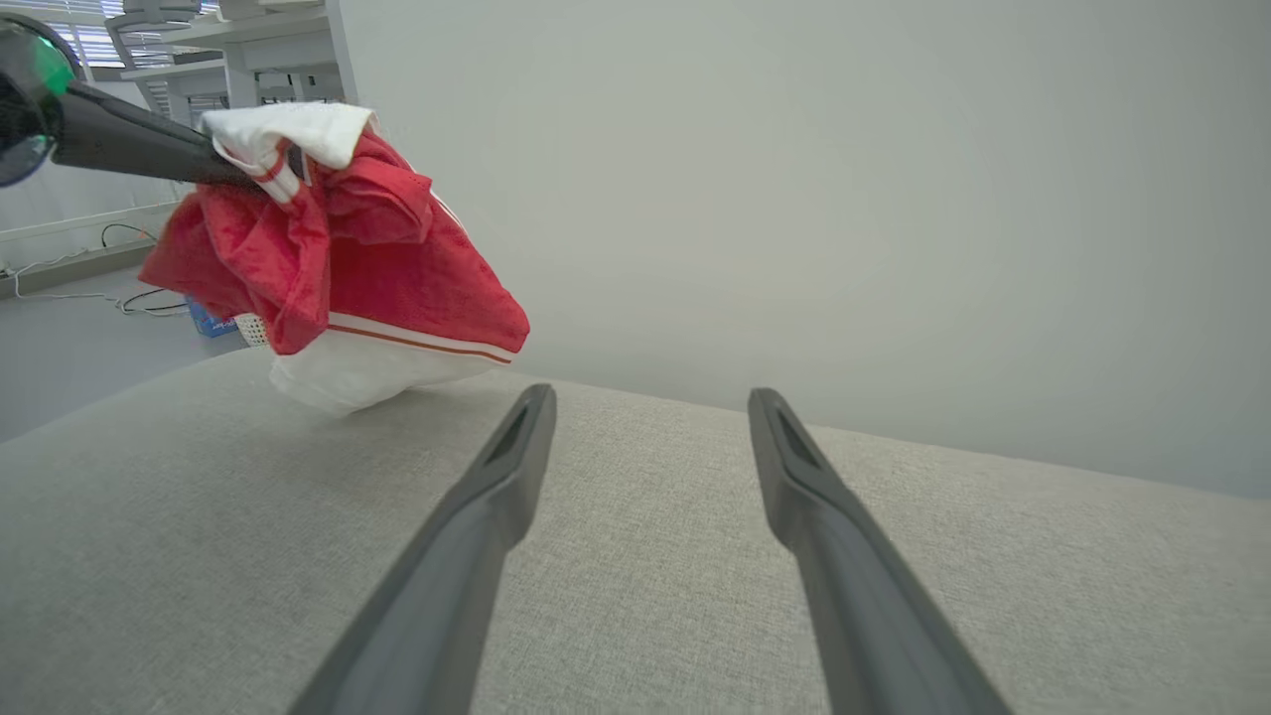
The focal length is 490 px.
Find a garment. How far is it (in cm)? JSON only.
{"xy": [356, 268], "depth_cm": 27.8}
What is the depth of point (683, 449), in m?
0.352
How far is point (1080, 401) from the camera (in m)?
0.482
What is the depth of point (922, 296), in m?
0.501
